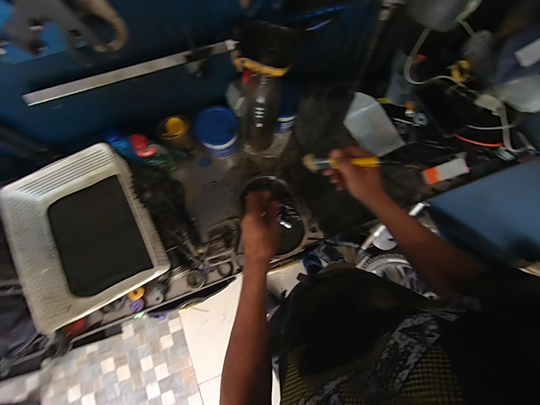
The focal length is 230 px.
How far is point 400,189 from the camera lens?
63.2 centimetres

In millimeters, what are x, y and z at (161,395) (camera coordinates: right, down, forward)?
(-570, 1018, 1234)

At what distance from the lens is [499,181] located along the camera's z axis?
2.361 ft

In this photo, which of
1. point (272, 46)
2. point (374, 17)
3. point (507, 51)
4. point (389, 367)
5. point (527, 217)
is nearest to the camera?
point (389, 367)

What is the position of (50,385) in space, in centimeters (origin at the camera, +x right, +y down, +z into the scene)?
(-115.2, 96.1, 123.0)

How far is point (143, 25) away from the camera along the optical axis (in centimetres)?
38.4

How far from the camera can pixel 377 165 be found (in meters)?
0.409

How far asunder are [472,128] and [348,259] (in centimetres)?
90.2

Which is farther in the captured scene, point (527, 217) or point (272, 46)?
point (527, 217)

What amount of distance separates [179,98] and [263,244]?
438 mm

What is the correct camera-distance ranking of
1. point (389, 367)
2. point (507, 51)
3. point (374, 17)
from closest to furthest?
point (389, 367) → point (374, 17) → point (507, 51)

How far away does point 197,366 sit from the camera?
51.25 inches

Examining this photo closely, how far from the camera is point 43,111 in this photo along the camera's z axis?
18.31 inches

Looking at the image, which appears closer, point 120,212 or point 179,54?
point 179,54

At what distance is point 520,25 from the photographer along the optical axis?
0.586 meters

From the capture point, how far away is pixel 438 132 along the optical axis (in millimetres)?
610

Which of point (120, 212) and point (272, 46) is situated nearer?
point (272, 46)

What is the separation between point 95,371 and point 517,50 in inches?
83.33

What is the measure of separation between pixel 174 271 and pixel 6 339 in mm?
386

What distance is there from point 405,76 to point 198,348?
1.568 metres

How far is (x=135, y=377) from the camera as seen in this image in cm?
125.9

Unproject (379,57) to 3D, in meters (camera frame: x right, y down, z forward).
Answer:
(0.292, -0.388, 0.625)

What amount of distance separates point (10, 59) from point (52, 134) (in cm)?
19.5
